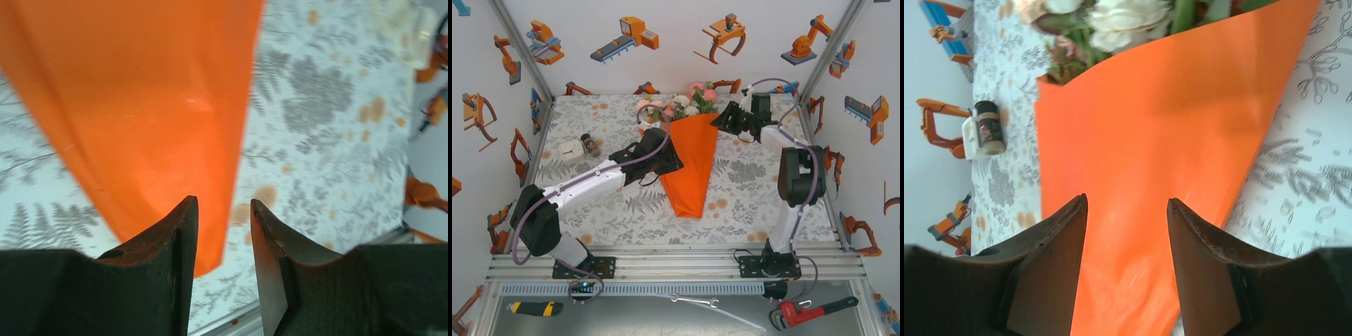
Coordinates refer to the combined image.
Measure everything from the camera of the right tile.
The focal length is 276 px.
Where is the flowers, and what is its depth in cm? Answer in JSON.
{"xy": [1115, 14], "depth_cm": 19.8}
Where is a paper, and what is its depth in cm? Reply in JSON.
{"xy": [1170, 140], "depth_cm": 20.9}
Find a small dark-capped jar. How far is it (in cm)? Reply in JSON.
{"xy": [989, 126], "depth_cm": 53.4}
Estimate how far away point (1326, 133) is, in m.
0.169
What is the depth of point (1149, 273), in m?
0.242
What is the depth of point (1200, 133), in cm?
19.7
